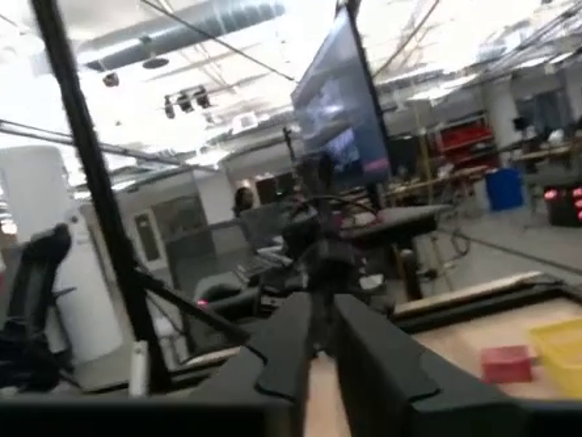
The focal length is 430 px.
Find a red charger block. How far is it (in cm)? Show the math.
Position in the image: (505, 361)
Endpoints: (504, 346), (508, 383)
Size in pixels = √((508 − 504)² + (383 − 346)²) = 37 px
Actual size ≈ 4.5 cm
Distance = focal length × actual size / size in pixels = 430 × 4.5 / 37 = 52.3 cm
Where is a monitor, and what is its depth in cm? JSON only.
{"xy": [332, 97], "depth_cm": 126.9}
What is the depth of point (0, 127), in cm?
365.6
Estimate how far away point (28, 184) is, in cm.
409.9
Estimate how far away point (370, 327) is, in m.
0.085
